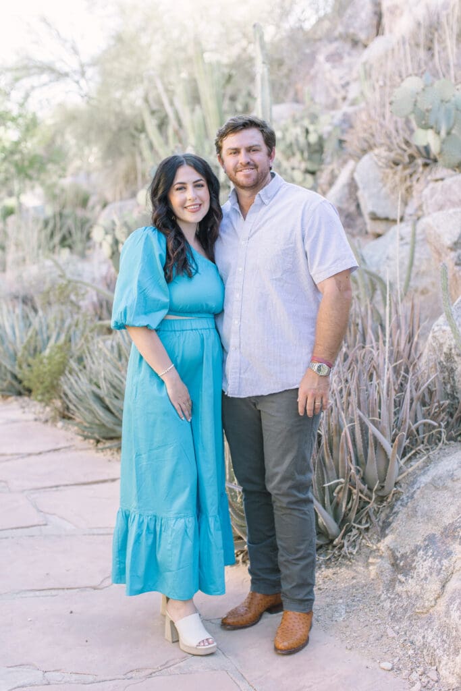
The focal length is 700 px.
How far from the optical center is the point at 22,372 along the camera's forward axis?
20.7 feet

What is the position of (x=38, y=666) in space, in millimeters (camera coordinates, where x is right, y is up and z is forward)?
(-651, -1087, 2359)

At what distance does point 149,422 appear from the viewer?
2520 mm

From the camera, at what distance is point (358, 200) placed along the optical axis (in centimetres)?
808

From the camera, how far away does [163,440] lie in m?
2.51

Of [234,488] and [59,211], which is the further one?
[59,211]

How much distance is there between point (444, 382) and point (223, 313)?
1.40m

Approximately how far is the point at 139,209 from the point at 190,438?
6106 mm

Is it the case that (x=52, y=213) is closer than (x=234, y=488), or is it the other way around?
(x=234, y=488)

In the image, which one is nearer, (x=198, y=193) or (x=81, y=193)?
(x=198, y=193)

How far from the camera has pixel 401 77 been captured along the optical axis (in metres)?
8.60

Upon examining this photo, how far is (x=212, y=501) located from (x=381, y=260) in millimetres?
3772

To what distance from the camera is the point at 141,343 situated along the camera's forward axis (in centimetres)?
248

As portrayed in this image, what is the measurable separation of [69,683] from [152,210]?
1.68 meters

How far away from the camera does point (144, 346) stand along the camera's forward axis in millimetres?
2479

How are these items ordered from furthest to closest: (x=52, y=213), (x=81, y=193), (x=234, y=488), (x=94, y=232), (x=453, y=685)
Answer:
1. (x=81, y=193)
2. (x=52, y=213)
3. (x=94, y=232)
4. (x=234, y=488)
5. (x=453, y=685)

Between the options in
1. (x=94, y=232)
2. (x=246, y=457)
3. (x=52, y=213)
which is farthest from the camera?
(x=52, y=213)

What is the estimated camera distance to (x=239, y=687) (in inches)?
89.0

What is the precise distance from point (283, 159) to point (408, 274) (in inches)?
164

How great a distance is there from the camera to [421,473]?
305cm

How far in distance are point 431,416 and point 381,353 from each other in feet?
1.27

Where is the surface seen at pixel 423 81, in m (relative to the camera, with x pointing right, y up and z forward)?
(1.57, 2.15, 5.67)

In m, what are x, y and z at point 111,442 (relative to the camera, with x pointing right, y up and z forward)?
(-0.88, -0.71, 5.12)
